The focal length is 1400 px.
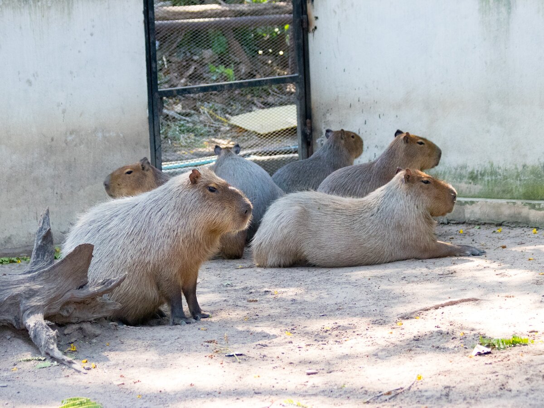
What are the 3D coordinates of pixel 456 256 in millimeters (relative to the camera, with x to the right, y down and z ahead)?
(1574, 450, 11898)

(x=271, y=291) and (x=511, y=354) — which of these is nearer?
(x=511, y=354)

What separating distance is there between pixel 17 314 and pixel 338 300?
2.68 metres

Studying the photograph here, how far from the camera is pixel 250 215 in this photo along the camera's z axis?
29.9 feet

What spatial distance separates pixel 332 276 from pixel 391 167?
3.27m

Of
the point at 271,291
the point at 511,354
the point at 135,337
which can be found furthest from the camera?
the point at 271,291

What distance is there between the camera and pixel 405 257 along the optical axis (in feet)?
39.1

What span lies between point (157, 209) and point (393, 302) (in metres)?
1.67

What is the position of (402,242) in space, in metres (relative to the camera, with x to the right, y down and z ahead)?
(1.11, 0.33, 11.90)

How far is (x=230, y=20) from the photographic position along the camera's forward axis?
1576 cm

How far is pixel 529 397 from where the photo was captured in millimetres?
5520

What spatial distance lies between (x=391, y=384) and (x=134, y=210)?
11.3 ft

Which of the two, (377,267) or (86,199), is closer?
(377,267)

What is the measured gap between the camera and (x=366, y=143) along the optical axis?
1625 centimetres

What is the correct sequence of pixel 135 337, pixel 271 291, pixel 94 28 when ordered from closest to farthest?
pixel 135 337 < pixel 271 291 < pixel 94 28

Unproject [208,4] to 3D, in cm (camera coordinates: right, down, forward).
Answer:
(-72, -226, 1580)

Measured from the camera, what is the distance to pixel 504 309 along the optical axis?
8.16m

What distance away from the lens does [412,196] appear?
12.1m

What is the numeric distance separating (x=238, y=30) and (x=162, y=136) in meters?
1.50

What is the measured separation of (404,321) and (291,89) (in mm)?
8953

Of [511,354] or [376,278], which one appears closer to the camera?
[511,354]

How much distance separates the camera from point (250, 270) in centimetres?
1226

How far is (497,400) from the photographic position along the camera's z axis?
5543mm
